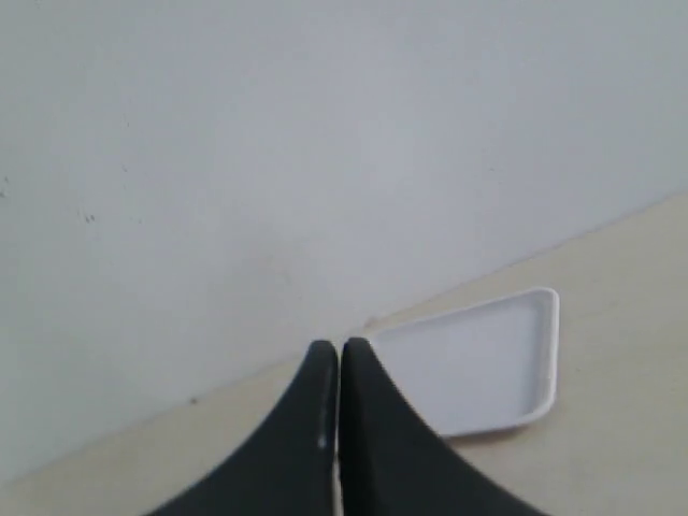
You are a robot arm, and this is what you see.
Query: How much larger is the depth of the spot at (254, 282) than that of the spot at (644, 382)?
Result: approximately 337 mm
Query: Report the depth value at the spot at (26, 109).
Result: approximately 677 mm
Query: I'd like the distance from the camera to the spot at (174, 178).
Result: approximately 690 mm
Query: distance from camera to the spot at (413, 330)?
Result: approximately 651 mm
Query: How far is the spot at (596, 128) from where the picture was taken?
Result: approximately 588 mm
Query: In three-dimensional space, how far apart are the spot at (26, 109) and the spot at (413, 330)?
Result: approximately 561 mm
